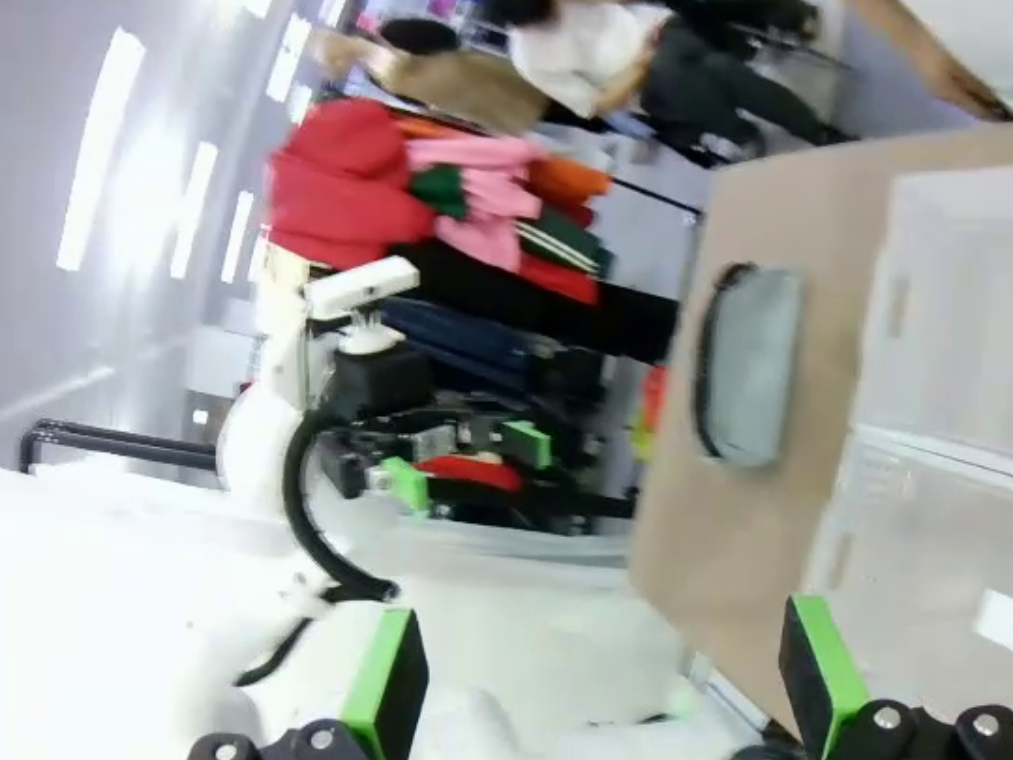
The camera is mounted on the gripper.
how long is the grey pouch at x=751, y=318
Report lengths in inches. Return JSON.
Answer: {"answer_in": 8}
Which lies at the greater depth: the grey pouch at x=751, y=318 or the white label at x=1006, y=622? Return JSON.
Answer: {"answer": "grey pouch"}
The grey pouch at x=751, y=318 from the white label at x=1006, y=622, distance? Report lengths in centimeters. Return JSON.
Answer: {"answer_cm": 40}
